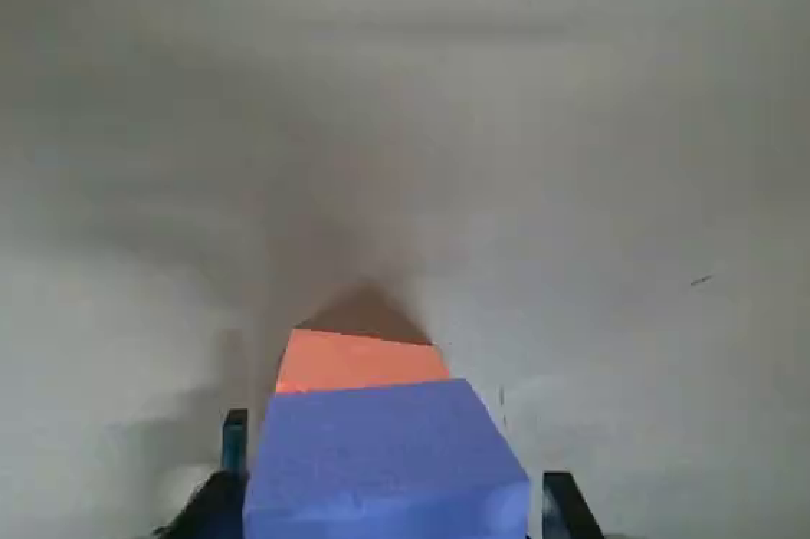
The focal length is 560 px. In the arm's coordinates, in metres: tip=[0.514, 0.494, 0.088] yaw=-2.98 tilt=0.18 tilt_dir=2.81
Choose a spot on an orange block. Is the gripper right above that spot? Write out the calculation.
Orange block: at (358, 361)
Spot straight below the gripper: (397, 480)
Error right in the image ≈ -0.008 m
Error up in the image ≈ 0.018 m
Image right, in the arm's axes = (cos(yaw), sin(yaw)) = (cos(-2.98), sin(-2.98)) = (-0.987, -0.161)
Image up, in the arm's axes = (-sin(yaw), cos(yaw)) = (0.161, -0.987)
Move = error right × image right + error up × image up = -0.008 × (-0.987, -0.161) + 0.018 × (0.161, -0.987) = (0.011, -0.016) m
Goal = tip + move = (0.514, 0.494) + (0.011, -0.016) = (0.525, 0.478) m
Length of the move = √(0.011² + (-0.016)²) = 0.019 m
Lined up (within 0.02 m)? 0.019 < 0.02, so yes
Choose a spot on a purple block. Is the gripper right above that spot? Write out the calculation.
Purple block: at (381, 477)
Spot straight below the gripper: (397, 480)
Error right in the image ≈ -0.006 m
Error up in the image ≈ 0.020 m
Image right, in the arm's axes = (cos(yaw), sin(yaw)) = (cos(-2.98), sin(-2.98)) = (-0.987, -0.161)
Image up, in the arm's axes = (-sin(yaw), cos(yaw)) = (0.161, -0.987)
Move = error right × image right + error up × image up = -0.006 × (-0.987, -0.161) + 0.020 × (0.161, -0.987) = (0.009, -0.019) m
Goal = tip + move = (0.514, 0.494) + (0.009, -0.019) = (0.523, 0.475) m
Length of the move = √(0.009² + (-0.019)²) = 0.021 m
Lined up (within 0.02 m)? 0.021 ≥ 0.02, so no
